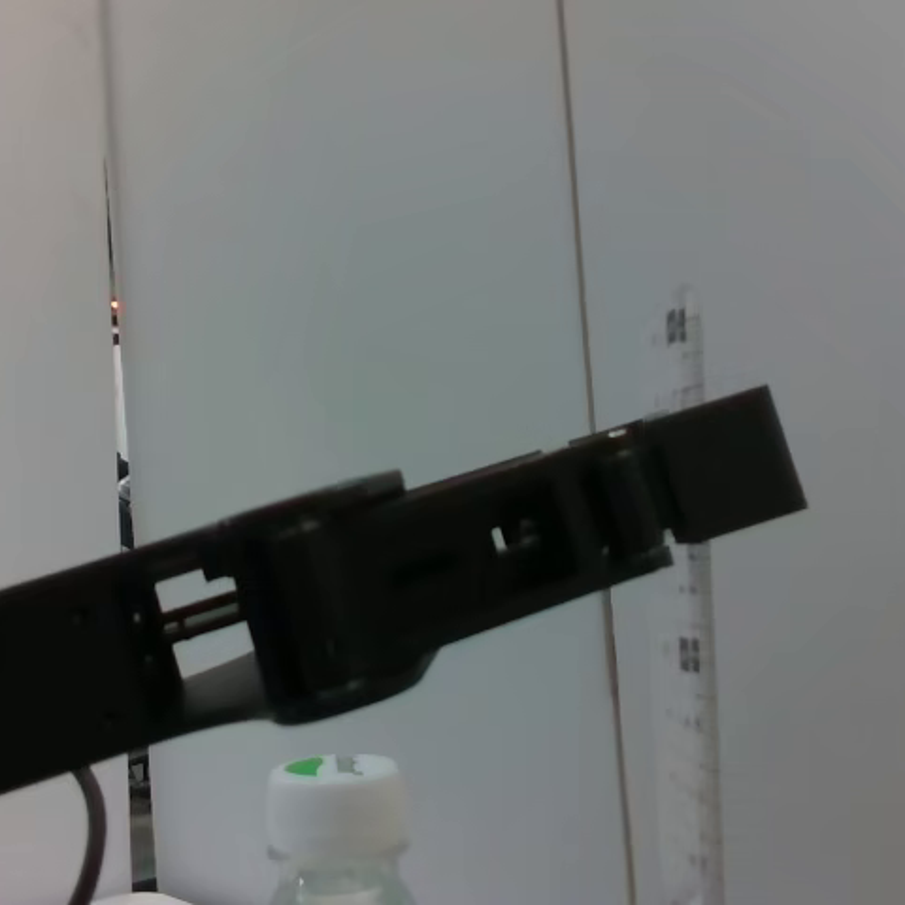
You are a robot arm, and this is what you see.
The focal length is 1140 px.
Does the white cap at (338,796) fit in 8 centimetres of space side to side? Yes
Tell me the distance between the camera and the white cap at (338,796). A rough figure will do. 25 centimetres
